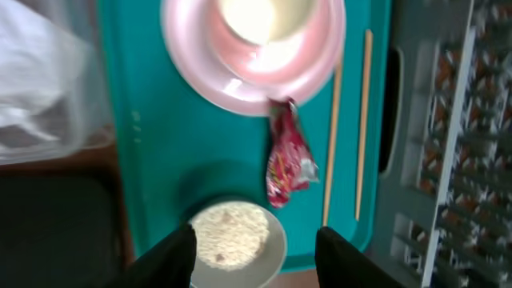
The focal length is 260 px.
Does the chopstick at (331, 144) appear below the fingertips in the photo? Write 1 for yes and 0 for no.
0
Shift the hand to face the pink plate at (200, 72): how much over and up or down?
Left: 5.8 cm; up: 2.2 cm
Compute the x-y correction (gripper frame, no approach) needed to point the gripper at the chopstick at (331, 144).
Right: 9.2 cm; down: 6.9 cm
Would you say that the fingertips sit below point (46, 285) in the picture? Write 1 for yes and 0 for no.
0
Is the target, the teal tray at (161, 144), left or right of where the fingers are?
Left
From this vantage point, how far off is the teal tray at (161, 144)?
29.2 cm
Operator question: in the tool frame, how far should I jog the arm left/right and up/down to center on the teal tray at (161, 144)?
Left: 10.8 cm; down: 5.6 cm
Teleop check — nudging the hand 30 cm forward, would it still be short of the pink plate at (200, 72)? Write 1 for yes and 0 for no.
0
